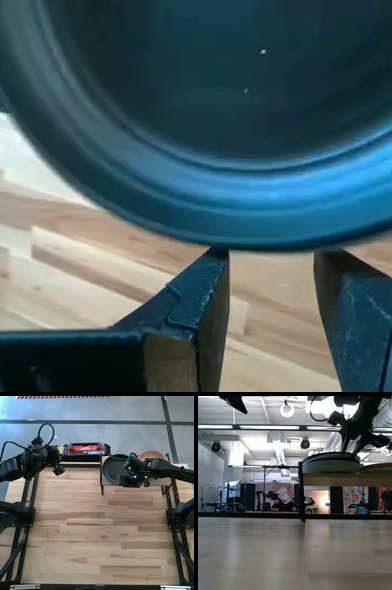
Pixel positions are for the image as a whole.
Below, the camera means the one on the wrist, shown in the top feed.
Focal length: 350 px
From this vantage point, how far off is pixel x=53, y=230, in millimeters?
432 millimeters.
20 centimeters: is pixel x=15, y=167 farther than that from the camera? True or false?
True.
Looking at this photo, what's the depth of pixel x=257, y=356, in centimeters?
33.0 centimeters.
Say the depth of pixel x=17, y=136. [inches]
17.0 inches.
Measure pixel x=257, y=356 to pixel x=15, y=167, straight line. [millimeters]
347 millimeters.
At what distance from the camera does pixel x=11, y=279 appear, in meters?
0.486 meters.
